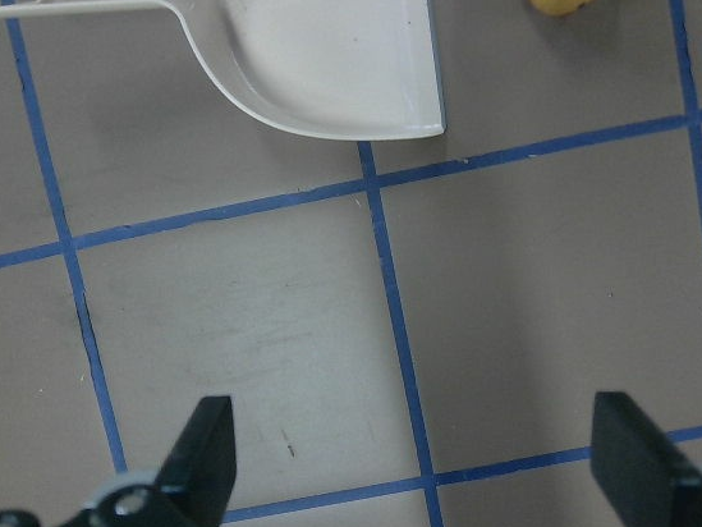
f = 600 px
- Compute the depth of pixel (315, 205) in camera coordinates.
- 450 millimetres
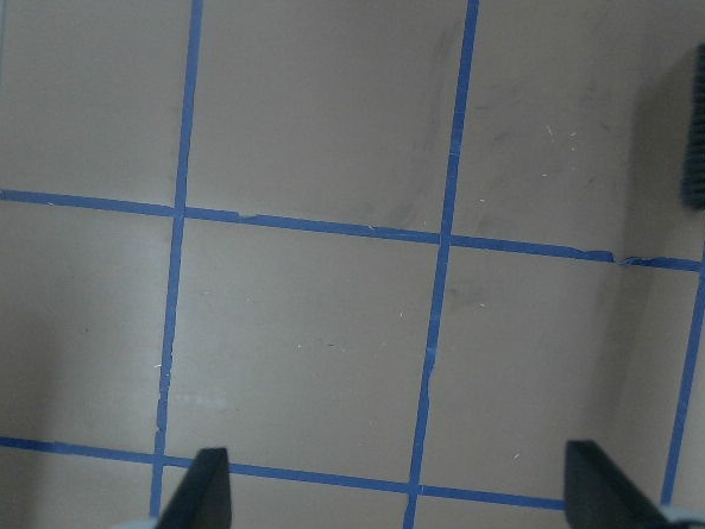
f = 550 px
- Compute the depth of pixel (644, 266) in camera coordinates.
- 498 millimetres
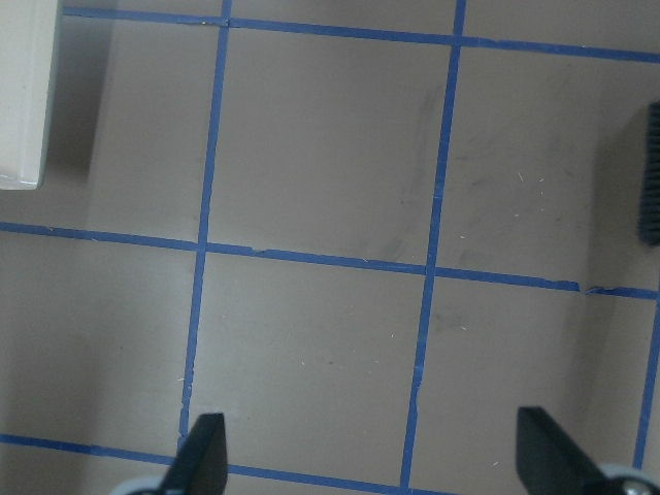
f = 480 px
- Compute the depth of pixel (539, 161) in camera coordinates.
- 488 millimetres
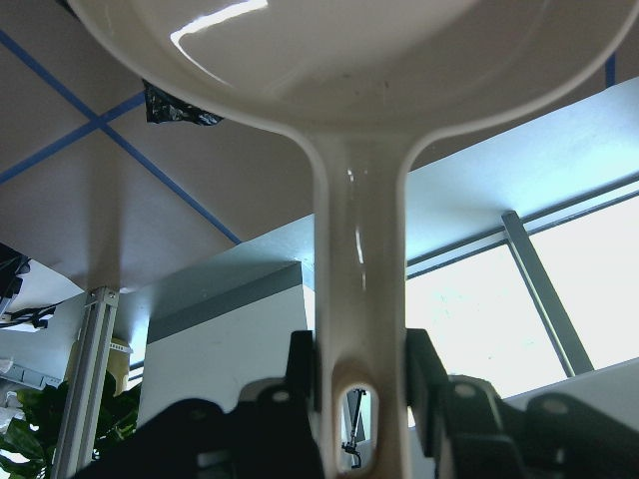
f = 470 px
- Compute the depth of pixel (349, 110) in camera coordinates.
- 180 millimetres
